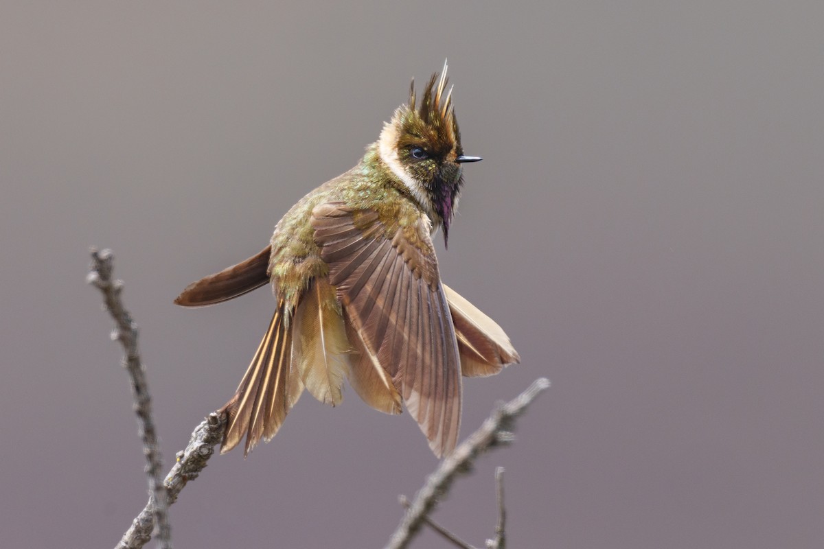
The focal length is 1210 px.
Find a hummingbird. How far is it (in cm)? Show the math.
Location: (366, 289)
Opposite edges: (247, 454), (445, 62)
Span in the image = sqrt((445 - 247)^2 + (454 - 62)^2) = 439 px
Actual span ≈ 10.3 cm
Depth = focal length * actual span / span in the image = 1210 * 10.3 / 439 = 28.4 cm
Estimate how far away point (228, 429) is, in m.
0.260
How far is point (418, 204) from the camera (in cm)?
31.2
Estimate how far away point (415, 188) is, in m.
0.311
